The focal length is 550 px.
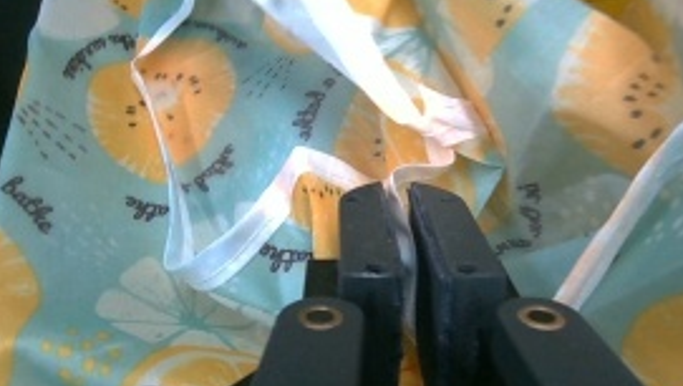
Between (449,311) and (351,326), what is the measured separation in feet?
0.050

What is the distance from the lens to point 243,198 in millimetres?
114

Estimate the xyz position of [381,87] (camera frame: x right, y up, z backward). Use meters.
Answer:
(0.007, 0.019, -0.099)

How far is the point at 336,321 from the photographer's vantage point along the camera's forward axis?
67 millimetres

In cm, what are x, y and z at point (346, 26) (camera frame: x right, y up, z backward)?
(0.1, 3.0, -10.0)

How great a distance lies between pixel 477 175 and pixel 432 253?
0.91 inches

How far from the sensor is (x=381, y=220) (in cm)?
9.0

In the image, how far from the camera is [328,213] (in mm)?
103

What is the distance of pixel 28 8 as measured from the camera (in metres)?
0.277

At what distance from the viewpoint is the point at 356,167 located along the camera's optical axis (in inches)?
4.22

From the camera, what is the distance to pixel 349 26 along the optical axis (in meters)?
0.100

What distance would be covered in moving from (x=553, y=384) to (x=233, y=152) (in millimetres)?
88

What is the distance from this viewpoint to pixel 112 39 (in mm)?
165

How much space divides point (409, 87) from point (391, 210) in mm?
22

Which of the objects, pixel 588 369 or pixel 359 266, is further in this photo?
pixel 359 266

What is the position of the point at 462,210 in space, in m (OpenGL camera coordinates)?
(0.020, -0.003, -0.092)

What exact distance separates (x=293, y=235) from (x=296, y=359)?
0.045 metres

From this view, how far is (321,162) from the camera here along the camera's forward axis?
110 mm

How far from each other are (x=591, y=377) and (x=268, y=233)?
0.063 metres
